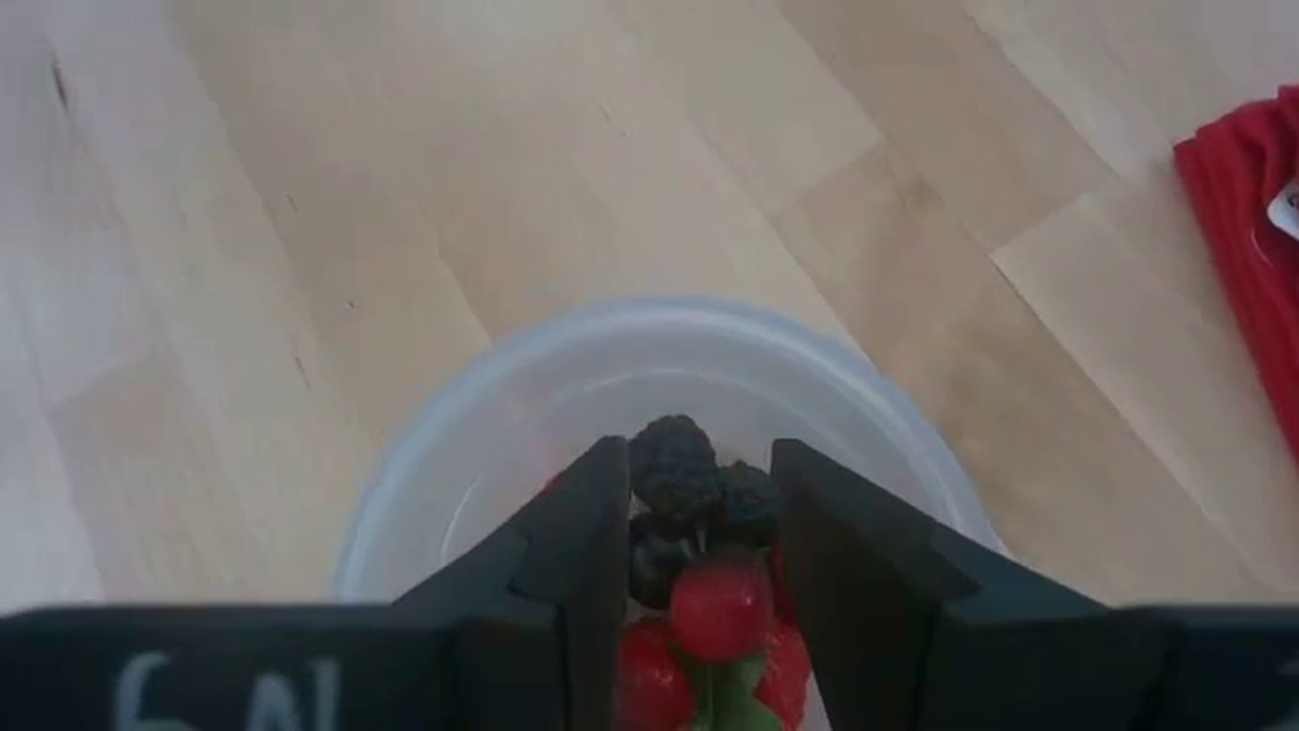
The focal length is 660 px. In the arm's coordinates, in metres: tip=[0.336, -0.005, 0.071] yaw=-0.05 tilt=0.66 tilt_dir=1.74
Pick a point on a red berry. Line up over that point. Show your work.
Red berry: pixel (719, 610)
Where the gripper would land: (731, 499)
Gap right in the image ≈ -0.003 m
Gap up in the image ≈ -0.024 m
Image right, in the arm's axes = (cos(yaw), sin(yaw)) = (cos(-0.05), sin(-0.05)) = (0.999, -0.050)
Image up, in the arm's axes = (-sin(yaw), cos(yaw)) = (0.050, 0.999)
Move = gap right · image right + gap up · image up = -0.003 · (0.999, -0.050) + (-0.024) · (0.050, 0.999) = (-0.004, -0.024) m
New position = tip + move = (0.336, -0.005) + (-0.004, -0.024) = (0.332, -0.029) m
Distance to move = √((-0.004)² + (-0.024)²) = 0.024 m
Lined up before moving (within 0.02 m)? 0.024 ≥ 0.02, so no
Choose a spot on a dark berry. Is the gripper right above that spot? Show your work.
Dark berry: pixel (670, 449)
Where the gripper would land: (731, 499)
Gap right in the image ≈ -0.014 m
Gap up in the image ≈ 0.011 m
Image right, in the arm's axes = (cos(yaw), sin(yaw)) = (cos(-0.05), sin(-0.05)) = (0.999, -0.050)
Image up, in the arm's axes = (-sin(yaw), cos(yaw)) = (0.050, 0.999)
Move = gap right · image right + gap up · image up = -0.014 · (0.999, -0.050) + 0.011 · (0.050, 0.999) = (-0.013, 0.012) m
New position = tip + move = (0.336, -0.005) + (-0.013, 0.012) = (0.323, 0.007) m
Distance to move = √((-0.013)² + 0.012²) = 0.018 m
Lined up (within 0.02 m)? 0.018 < 0.02, so yes
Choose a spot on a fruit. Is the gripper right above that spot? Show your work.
Fruit: pixel (664, 545)
Where the gripper would land: (731, 499)
Gap right in the image ≈ -0.015 m
Gap up in the image ≈ -0.011 m
Image right, in the arm's axes = (cos(yaw), sin(yaw)) = (cos(-0.05), sin(-0.05)) = (0.999, -0.050)
Image up, in the arm's axes = (-sin(yaw), cos(yaw)) = (0.050, 0.999)
Move = gap right · image right + gap up · image up = -0.015 · (0.999, -0.050) + (-0.011) · (0.050, 0.999) = (-0.016, -0.010) m
New position = tip + move = (0.336, -0.005) + (-0.016, -0.010) = (0.320, -0.015) m
Distance to move = √((-0.016)² + (-0.010)²) = 0.019 m
Lined up (within 0.02 m)? 0.019 < 0.02, so yes
